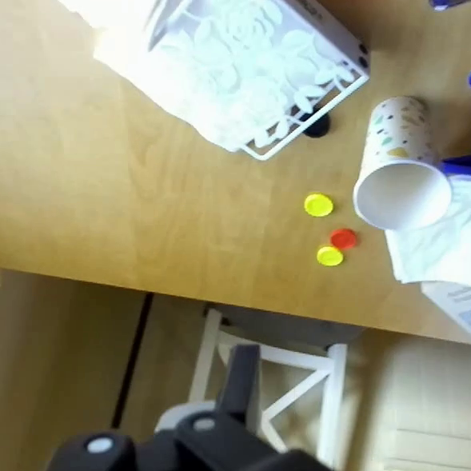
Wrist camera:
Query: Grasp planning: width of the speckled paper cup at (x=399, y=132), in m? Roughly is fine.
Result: 0.07 m
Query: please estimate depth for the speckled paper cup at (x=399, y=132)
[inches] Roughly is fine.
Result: 21 in
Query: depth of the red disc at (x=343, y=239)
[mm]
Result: 744 mm
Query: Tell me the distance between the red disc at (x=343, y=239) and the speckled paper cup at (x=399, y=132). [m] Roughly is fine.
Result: 0.23 m
